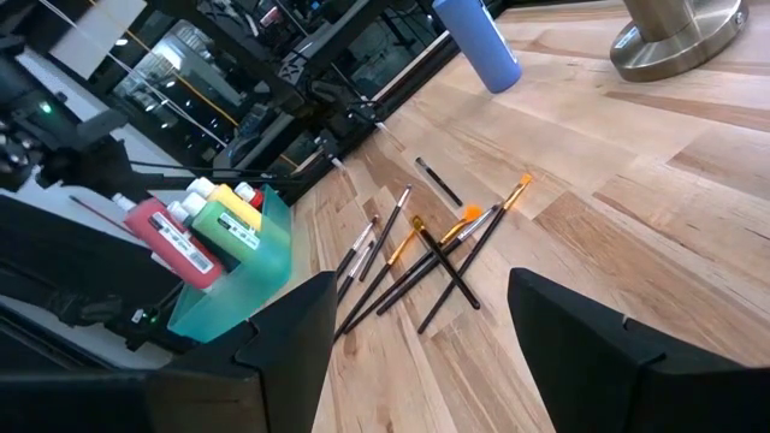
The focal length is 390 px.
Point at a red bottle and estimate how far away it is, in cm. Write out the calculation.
Location: (150, 223)
Edge pixels: (128, 198), (212, 282)
Apparent size = √((212 - 128)² + (282 - 198)²) = 119 px
Real size ≈ 15.1 cm
Distance from the camera = focal length · real size / apparent size = 390 · 15.1 / 119 = 49.5 cm
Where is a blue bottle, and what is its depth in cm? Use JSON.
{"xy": [469, 34], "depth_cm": 46.1}
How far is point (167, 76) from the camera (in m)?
3.390
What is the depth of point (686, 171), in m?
0.257
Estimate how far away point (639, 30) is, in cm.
34.0
